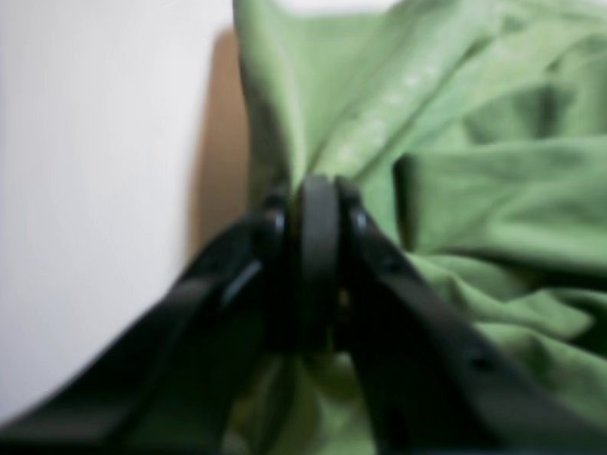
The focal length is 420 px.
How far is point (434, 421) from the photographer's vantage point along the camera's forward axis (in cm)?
6.4

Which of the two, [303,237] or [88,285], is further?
[88,285]

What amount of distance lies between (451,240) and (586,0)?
16.4 centimetres

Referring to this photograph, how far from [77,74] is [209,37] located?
6.8 cm

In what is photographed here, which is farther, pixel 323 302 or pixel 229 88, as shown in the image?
pixel 229 88

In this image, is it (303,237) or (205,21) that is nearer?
(303,237)

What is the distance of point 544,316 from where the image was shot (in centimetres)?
16.1

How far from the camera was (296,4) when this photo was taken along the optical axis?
227 mm

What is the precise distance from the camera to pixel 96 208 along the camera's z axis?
0.183 m

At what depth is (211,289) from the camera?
0.255ft

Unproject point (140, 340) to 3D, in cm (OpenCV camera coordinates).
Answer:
(-2.5, 1.8, 6.5)

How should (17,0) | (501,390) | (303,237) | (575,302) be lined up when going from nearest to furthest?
(501,390) < (303,237) < (575,302) < (17,0)

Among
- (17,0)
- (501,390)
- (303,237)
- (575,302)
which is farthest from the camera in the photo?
(17,0)

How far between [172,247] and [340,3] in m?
0.159

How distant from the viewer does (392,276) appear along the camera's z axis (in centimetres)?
8.4

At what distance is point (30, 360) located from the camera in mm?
161

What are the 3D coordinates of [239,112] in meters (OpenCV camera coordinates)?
(-0.031, -0.055, 0.203)

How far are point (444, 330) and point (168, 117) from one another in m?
0.173

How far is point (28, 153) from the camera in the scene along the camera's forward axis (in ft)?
0.628

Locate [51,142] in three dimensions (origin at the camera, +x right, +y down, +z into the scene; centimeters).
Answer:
(-11.7, -4.0, 19.4)

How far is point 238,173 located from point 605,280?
0.158 metres

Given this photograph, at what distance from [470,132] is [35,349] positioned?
20.3 cm

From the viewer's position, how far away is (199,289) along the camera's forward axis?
0.254ft
